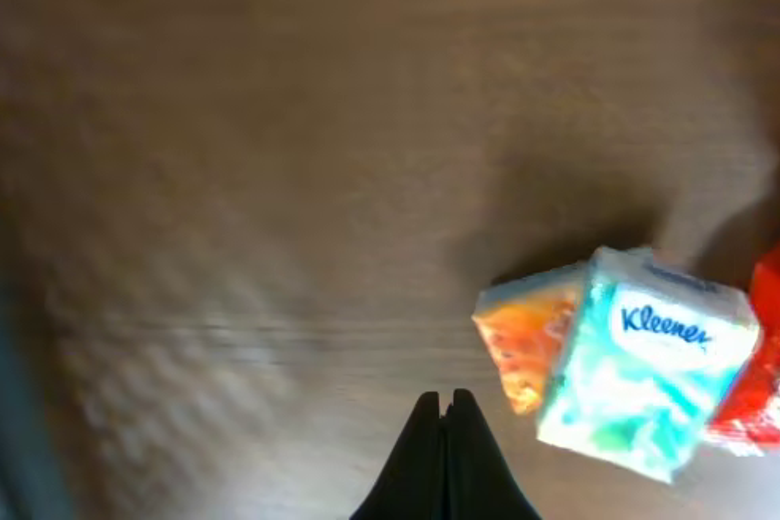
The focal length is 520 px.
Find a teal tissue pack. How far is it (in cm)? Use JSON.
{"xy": [663, 330], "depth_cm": 16.5}
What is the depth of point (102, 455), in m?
0.345
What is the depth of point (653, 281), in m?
0.170
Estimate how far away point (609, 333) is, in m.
0.169
